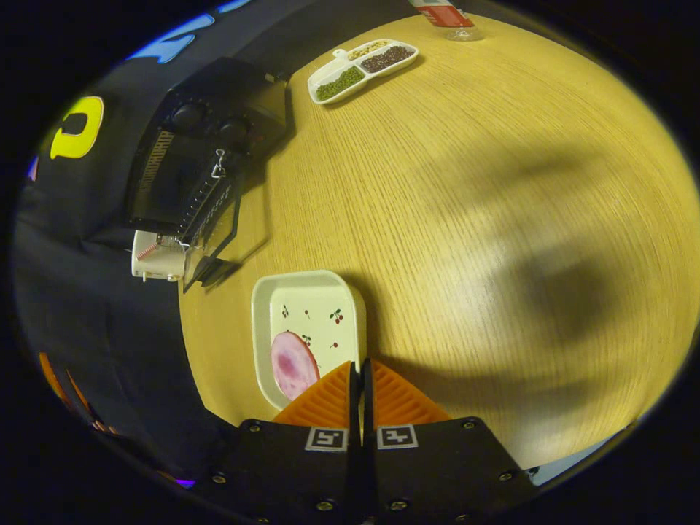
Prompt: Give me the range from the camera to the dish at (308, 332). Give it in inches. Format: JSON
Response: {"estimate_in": 7.3}

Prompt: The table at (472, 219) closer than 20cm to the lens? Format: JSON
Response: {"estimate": true}

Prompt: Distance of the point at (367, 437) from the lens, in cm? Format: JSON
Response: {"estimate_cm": 6.4}

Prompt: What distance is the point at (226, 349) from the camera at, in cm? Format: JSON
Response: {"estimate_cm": 32.1}

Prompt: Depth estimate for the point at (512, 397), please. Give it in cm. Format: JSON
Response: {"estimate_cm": 9.1}

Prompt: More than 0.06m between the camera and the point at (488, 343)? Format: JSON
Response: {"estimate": true}

